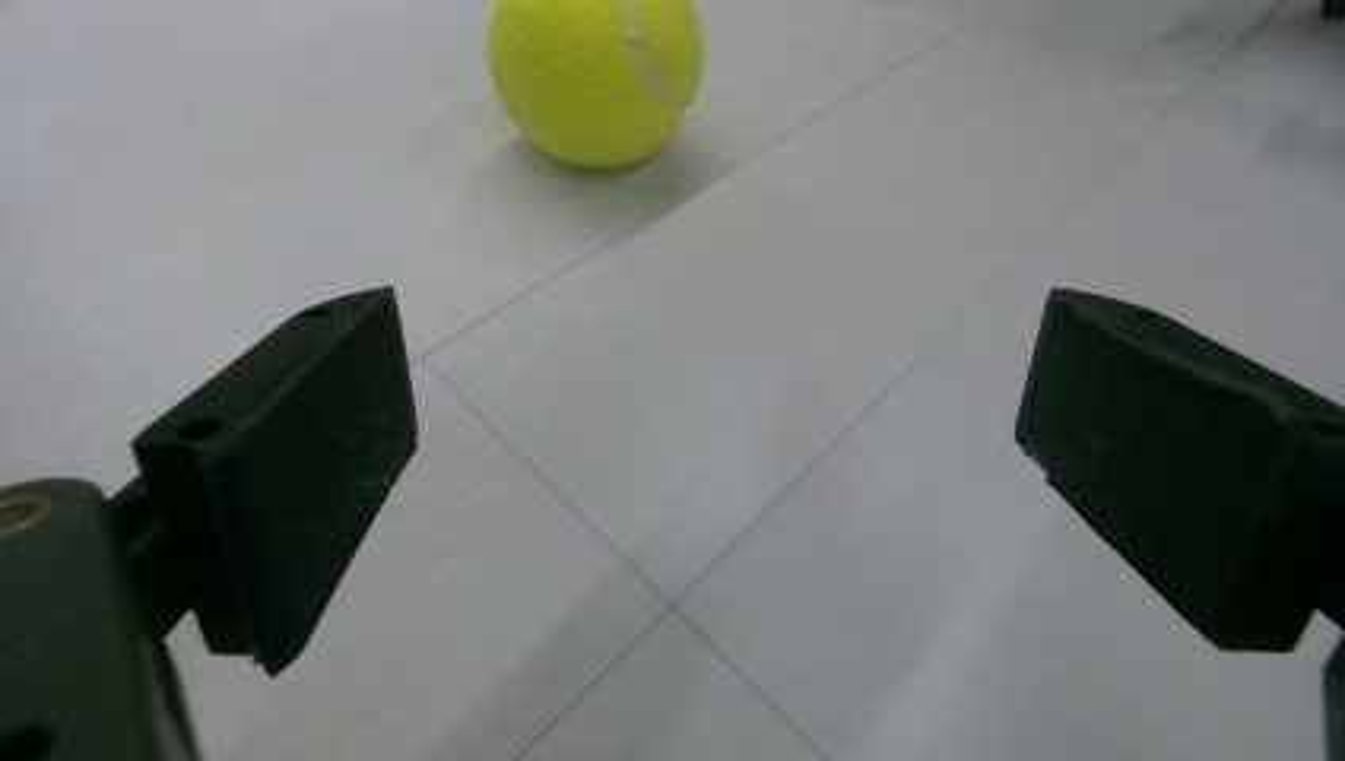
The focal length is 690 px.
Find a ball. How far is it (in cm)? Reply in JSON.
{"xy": [594, 77], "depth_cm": 18.9}
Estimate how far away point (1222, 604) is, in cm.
6.6
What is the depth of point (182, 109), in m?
0.252
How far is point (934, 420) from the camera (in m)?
0.170
